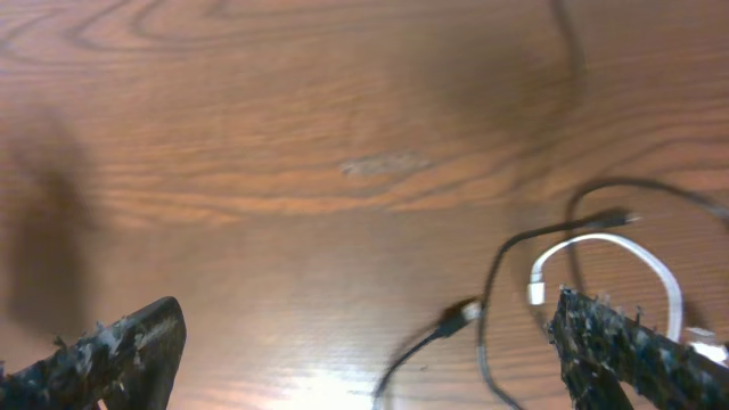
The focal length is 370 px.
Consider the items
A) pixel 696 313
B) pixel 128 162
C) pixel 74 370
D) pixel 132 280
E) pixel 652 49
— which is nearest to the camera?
pixel 74 370

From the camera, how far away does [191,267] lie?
37.7cm

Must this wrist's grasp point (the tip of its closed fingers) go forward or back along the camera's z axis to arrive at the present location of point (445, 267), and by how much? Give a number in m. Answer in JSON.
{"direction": "forward", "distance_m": 0.231}

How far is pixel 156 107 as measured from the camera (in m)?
0.421

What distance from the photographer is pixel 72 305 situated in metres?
0.399

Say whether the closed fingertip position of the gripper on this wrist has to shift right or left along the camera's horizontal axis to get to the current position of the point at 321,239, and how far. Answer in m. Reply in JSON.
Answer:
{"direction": "left", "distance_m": 0.037}

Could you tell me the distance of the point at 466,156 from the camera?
0.339 metres

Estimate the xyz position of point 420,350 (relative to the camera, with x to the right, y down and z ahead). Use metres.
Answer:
(0.051, 0.127, 0.318)

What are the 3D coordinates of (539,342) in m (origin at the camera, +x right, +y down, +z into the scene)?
(0.146, 0.114, 0.300)

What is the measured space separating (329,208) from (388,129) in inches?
3.79

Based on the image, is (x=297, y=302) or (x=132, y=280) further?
(x=132, y=280)

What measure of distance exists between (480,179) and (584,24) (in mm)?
174

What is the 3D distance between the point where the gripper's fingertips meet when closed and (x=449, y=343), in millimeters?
247

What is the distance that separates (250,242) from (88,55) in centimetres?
33.2

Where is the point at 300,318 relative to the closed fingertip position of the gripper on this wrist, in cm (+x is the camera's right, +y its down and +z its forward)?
(-5.7, 7.2, 25.0)

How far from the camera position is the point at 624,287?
0.965 ft

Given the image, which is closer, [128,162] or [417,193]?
[417,193]

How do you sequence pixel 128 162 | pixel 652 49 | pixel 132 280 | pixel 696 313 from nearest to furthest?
pixel 696 313, pixel 652 49, pixel 132 280, pixel 128 162

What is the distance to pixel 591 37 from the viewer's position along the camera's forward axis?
1.097ft

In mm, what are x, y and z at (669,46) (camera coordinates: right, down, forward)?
(269, -137, 319)

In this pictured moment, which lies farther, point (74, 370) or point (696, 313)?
point (696, 313)

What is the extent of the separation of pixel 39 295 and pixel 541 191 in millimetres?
537

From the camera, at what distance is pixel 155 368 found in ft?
0.271

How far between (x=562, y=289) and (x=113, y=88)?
1.725 feet

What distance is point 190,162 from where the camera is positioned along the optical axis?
0.399m

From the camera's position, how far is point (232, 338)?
1.165ft

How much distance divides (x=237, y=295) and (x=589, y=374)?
1.090ft
